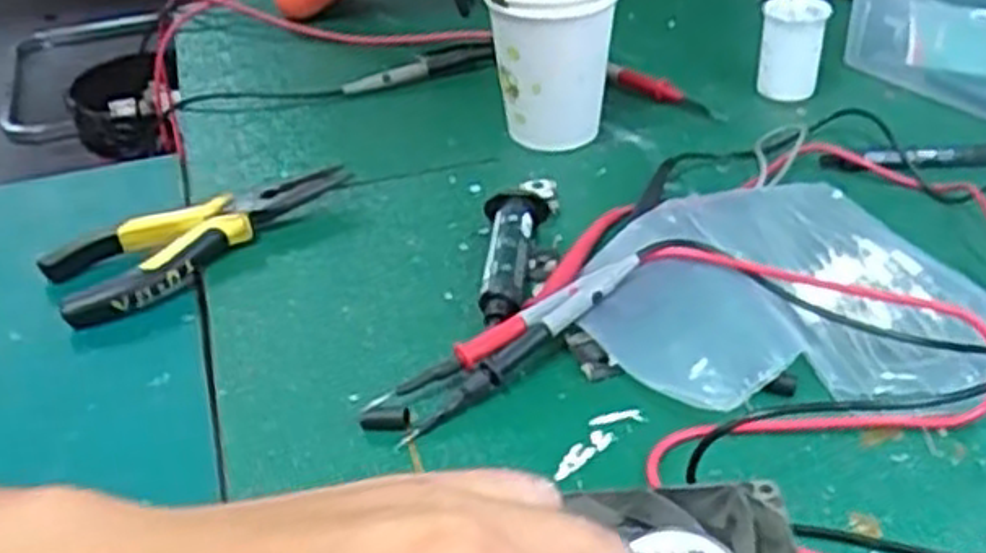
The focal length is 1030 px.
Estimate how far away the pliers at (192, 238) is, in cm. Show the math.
Edge pixels: (60, 305), (347, 179)
True size across the view ~ 15.9 cm
Size in the image = sqrt((347 - 60)**2 + (305 - 179)**2) = 313 px
Distance from the camera = focal length * true size / size in the image = 1030 * 15.9 / 313 = 52.3 cm
